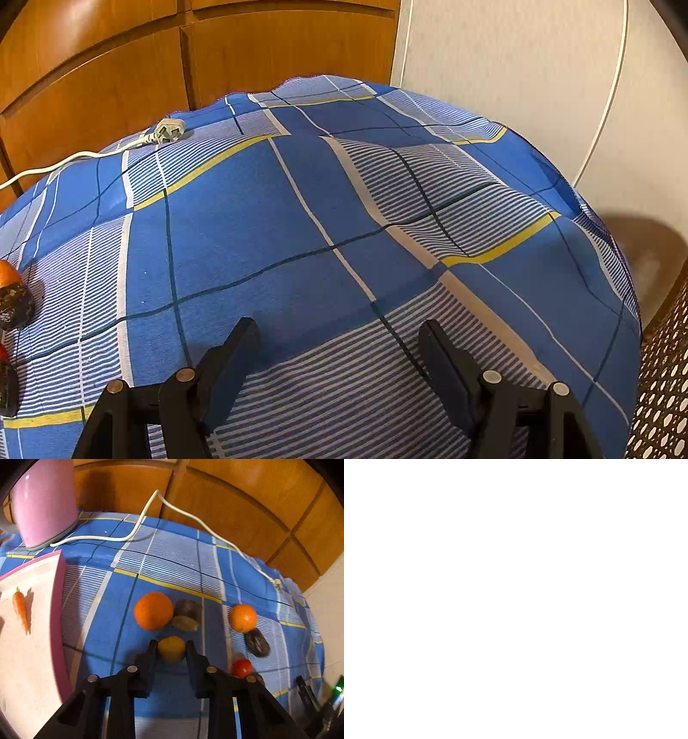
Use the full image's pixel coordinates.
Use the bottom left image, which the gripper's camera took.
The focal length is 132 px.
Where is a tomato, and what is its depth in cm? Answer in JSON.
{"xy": [242, 668], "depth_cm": 12.9}
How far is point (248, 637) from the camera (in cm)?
15.8
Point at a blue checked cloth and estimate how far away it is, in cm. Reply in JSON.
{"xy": [112, 635], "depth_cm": 12.2}
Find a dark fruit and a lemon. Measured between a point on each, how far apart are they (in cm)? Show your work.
Dark fruit: pixel (257, 645), depth ≈ 14.4 cm
Lemon: pixel (171, 649), depth ≈ 10.8 cm
Gap across the image ≈ 11.6 cm
Depth gap = 14.4 - 10.8 = 3.6 cm
Straight-line distance = √(gap across the image² + depth gap²) = √(11.6² + 3.6²) = 12.1 cm
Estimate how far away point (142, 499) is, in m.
0.243
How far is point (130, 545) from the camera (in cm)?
19.5
